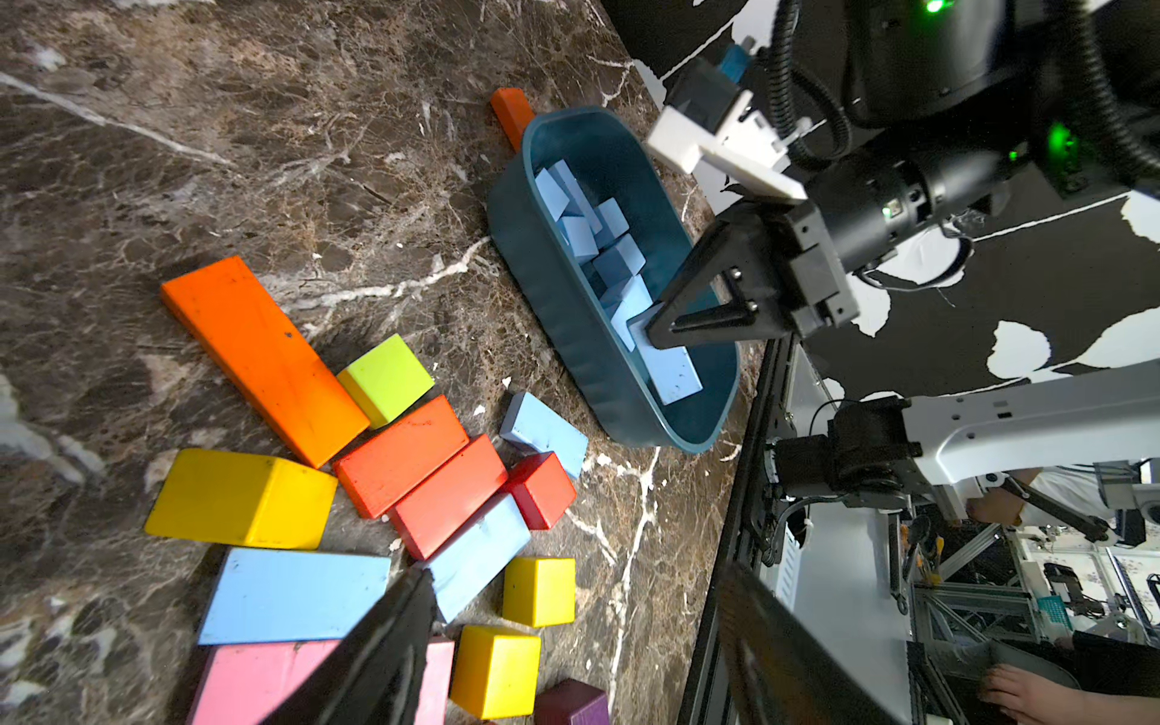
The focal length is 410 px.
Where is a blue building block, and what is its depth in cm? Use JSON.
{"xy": [485, 545], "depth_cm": 21.4}
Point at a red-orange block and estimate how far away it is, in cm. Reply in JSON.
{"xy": [400, 457], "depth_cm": 19.7}
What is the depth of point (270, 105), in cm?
21.3
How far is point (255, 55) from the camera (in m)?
0.21
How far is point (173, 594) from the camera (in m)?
0.15
